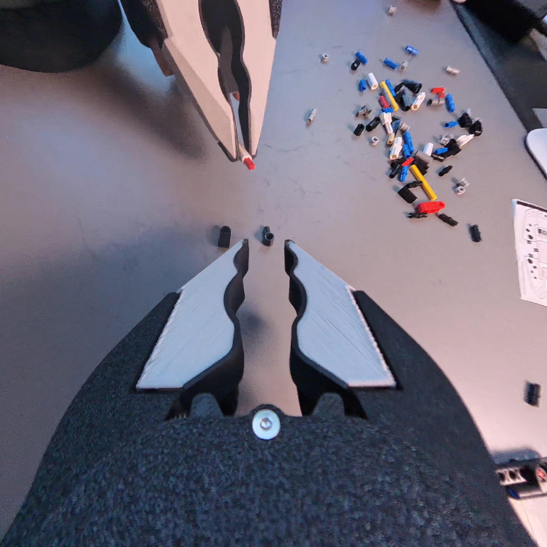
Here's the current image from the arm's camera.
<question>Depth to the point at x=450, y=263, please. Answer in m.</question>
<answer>approximately 0.211 metres</answer>
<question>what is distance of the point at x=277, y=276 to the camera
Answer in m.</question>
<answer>approximately 0.180 metres</answer>
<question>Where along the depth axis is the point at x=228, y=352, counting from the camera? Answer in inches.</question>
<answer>approximately 2.8 inches</answer>
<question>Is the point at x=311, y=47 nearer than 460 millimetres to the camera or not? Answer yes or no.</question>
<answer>yes</answer>
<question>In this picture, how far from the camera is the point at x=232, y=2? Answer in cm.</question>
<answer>approximately 12.7 centimetres</answer>
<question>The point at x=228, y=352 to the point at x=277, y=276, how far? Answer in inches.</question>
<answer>approximately 4.4 inches</answer>
